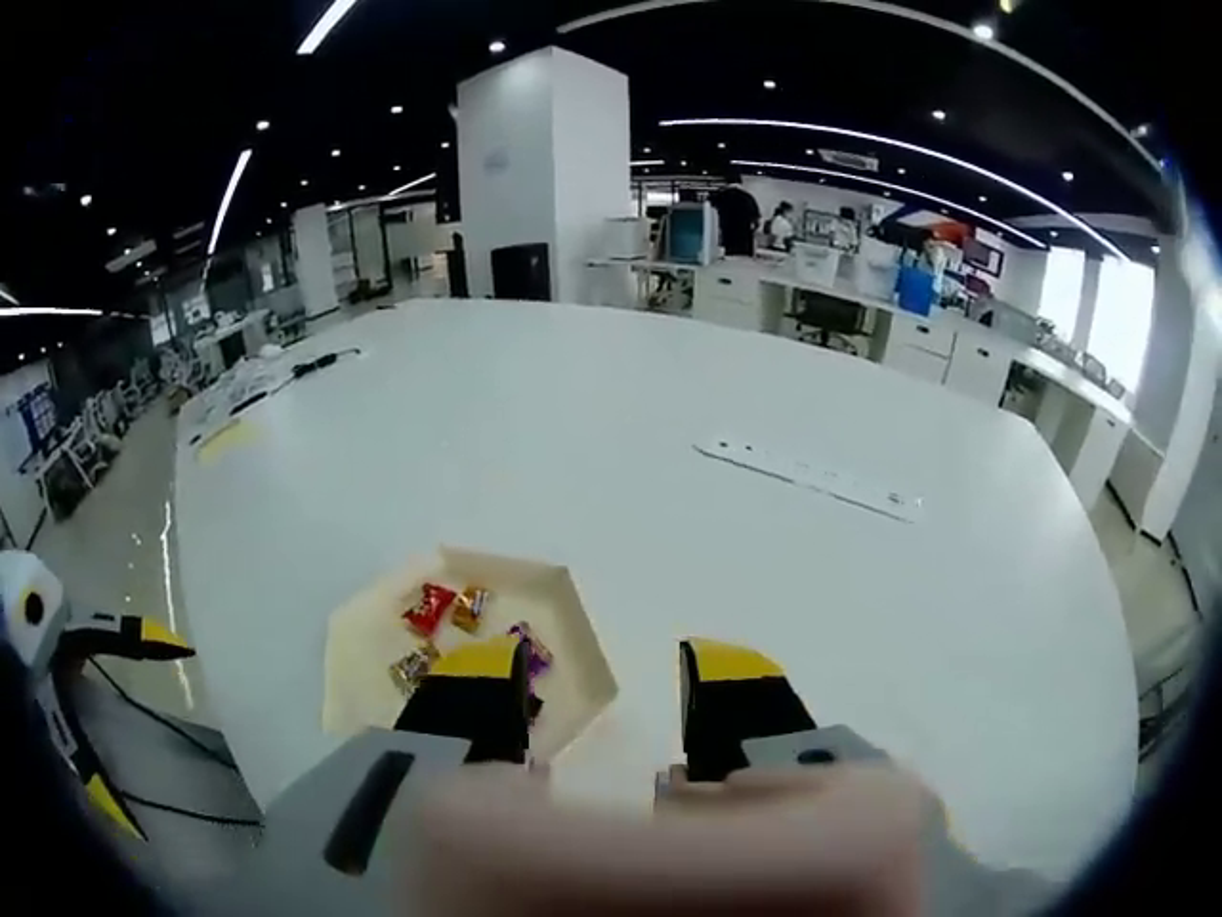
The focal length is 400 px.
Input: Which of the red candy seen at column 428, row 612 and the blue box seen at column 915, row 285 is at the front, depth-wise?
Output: The red candy
